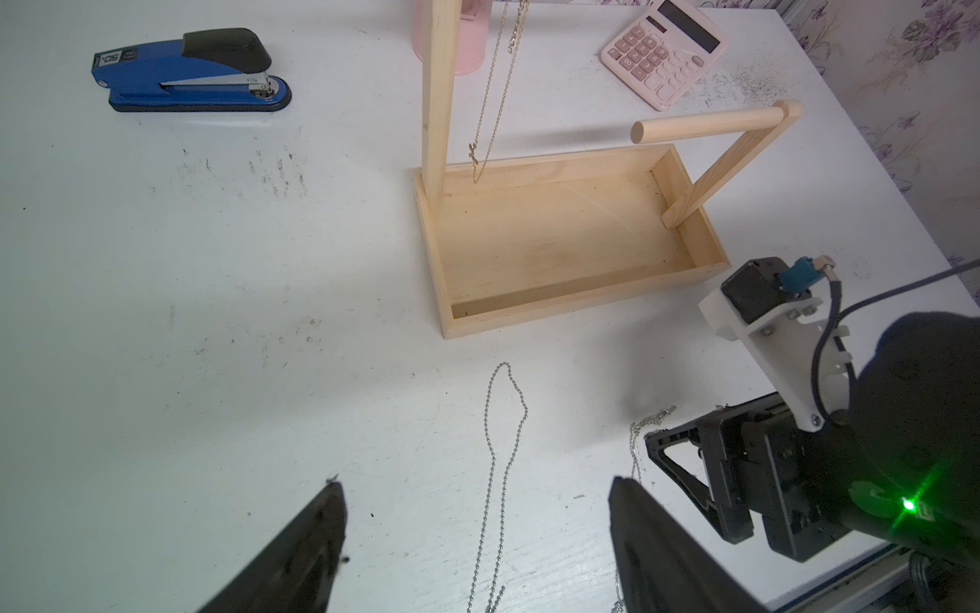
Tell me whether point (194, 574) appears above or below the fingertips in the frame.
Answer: below
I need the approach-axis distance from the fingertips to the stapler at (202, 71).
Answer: 307 millimeters
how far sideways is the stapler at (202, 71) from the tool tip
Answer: left: 257 millimeters
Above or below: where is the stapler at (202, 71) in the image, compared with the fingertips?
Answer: above
